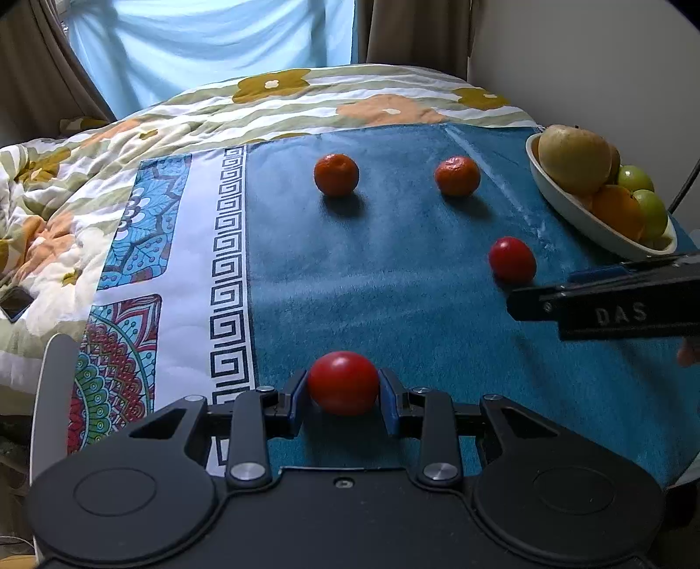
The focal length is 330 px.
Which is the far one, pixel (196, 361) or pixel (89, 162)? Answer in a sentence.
Seen from the camera, of pixel (196, 361) and pixel (89, 162) the further one is pixel (89, 162).

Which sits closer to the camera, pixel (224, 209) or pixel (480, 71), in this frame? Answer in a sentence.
In the depth comparison of pixel (224, 209) and pixel (480, 71), the closer one is pixel (224, 209).

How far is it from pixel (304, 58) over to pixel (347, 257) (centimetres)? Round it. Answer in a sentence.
The segment joining pixel (304, 58) and pixel (347, 257) has a length of 151 centimetres.

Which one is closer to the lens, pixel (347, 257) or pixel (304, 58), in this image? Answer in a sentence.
When pixel (347, 257) and pixel (304, 58) are compared by distance to the camera, the closer is pixel (347, 257).

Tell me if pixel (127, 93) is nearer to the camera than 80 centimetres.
No.

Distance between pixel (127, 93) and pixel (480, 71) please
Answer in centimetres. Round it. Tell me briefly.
The estimated distance from pixel (480, 71) to pixel (127, 93) is 163 centimetres.

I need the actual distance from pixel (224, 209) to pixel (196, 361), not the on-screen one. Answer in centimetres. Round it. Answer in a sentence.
The vector from pixel (224, 209) to pixel (196, 361) has a length of 14 centimetres.

